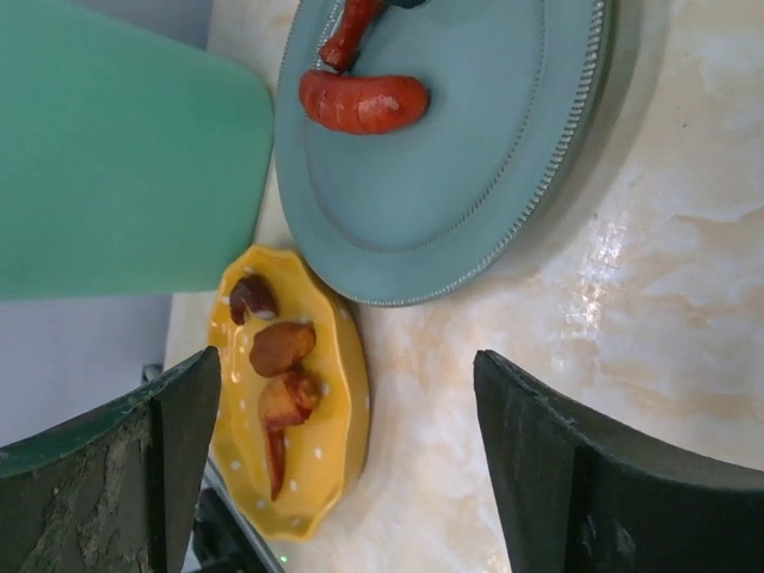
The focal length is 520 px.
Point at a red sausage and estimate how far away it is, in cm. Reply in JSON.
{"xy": [362, 106], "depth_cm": 25.0}
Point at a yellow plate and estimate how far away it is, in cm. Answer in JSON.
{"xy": [327, 442], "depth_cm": 31.3}
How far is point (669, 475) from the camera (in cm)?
6.5
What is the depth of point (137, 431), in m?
0.09
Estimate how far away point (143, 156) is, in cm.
32.8
